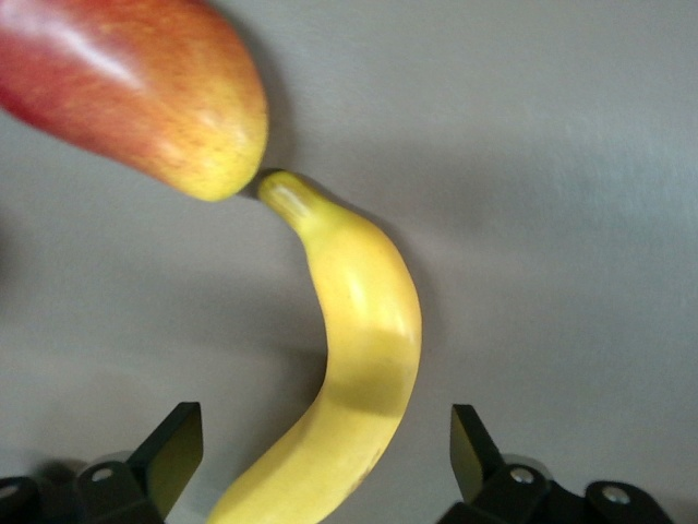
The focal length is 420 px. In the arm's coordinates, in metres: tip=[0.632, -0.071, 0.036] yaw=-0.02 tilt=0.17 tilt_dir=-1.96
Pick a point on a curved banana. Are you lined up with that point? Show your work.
Curved banana: pixel (356, 370)
Spot straight below the gripper: (326, 421)
Offset right in the picture ≈ 0.013 m
Offset up in the picture ≈ 0.023 m
Picture right, in the arm's axes = (cos(yaw), sin(yaw)) = (cos(-0.02), sin(-0.02)) = (1.000, -0.020)
Picture up, in the arm's axes = (-sin(yaw), cos(yaw)) = (0.020, 1.000)
Move = offset right · picture right + offset up · picture up = 0.013 · (1.000, -0.020) + 0.023 · (0.020, 1.000) = (0.013, 0.023) m
Target = tip + move = (0.632, -0.071) + (0.013, 0.023) = (0.645, -0.048) m
Distance to move = √(0.013² + 0.023²) = 0.026 m
Lined up (within 0.02 m)? 0.026 ≥ 0.02, so no
